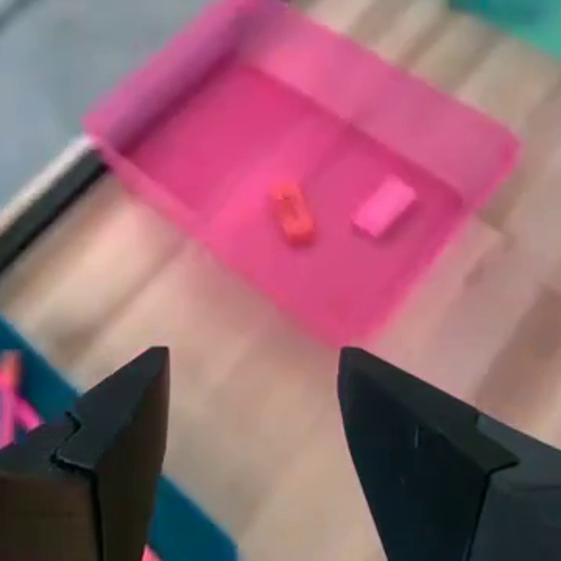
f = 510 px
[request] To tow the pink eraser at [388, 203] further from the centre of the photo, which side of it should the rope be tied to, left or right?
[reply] right
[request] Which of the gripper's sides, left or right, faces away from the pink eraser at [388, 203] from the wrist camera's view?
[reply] left
